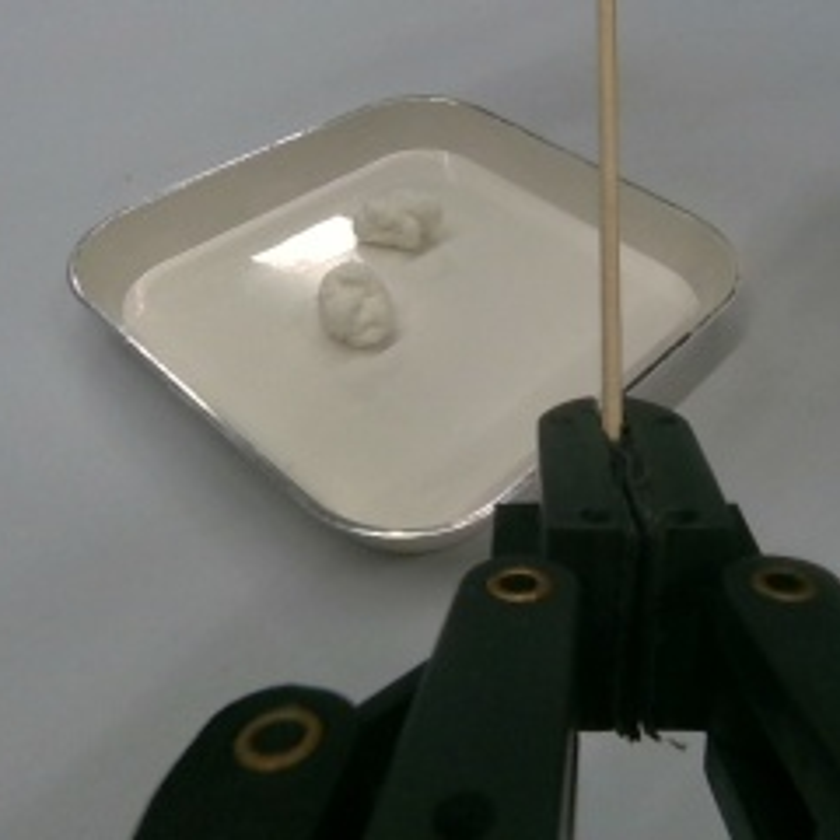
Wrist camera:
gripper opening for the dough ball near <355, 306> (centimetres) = 2
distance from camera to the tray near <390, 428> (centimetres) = 20
